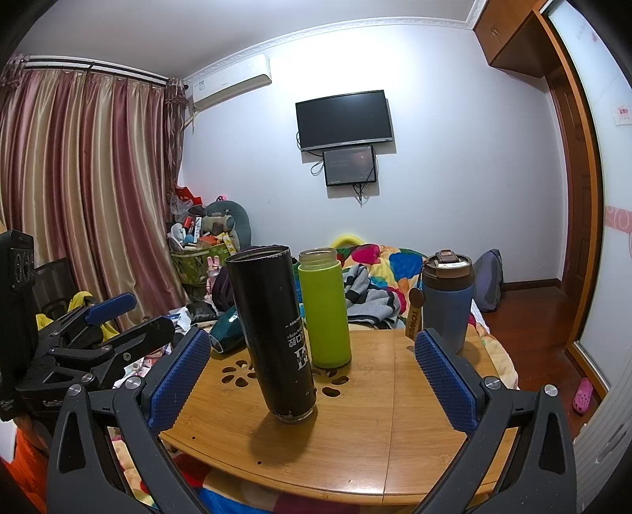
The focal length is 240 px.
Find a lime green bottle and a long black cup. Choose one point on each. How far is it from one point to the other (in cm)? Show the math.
Lime green bottle: pixel (319, 266), depth ~ 32.6 cm
Long black cup: pixel (262, 275), depth ~ 20.6 cm
Offset across the image ~ 5.4 cm
Depth offset = 32.6 - 20.6 = 12.0 cm
Distance = sqrt(offset across the image**2 + depth offset**2) = sqrt(5.4**2 + 12.0**2) = 13.2 cm
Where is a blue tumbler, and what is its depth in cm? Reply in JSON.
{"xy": [446, 273], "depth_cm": 28.4}
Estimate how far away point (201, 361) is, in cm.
9.9
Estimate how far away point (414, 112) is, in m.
1.541
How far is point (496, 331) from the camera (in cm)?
124.5
